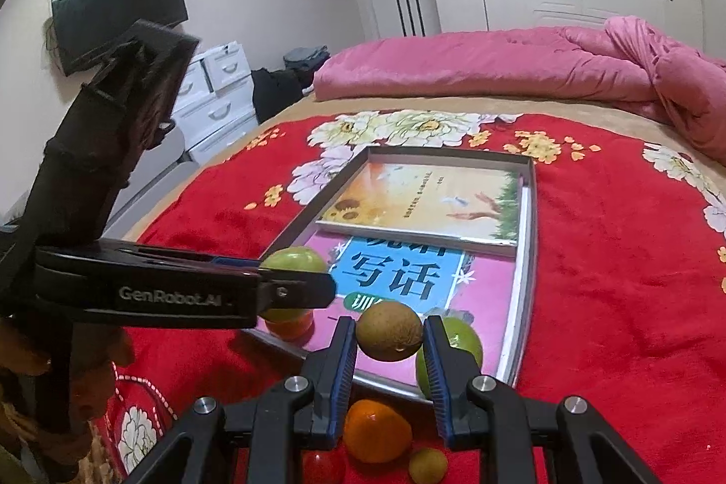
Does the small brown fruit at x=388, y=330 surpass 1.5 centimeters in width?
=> Yep.
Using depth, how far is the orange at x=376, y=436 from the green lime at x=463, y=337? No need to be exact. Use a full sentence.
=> The vector from the orange at x=376, y=436 to the green lime at x=463, y=337 has a length of 7 centimeters.
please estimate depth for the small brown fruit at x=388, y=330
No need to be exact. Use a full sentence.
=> The z-distance from the camera to the small brown fruit at x=388, y=330 is 11 centimeters.
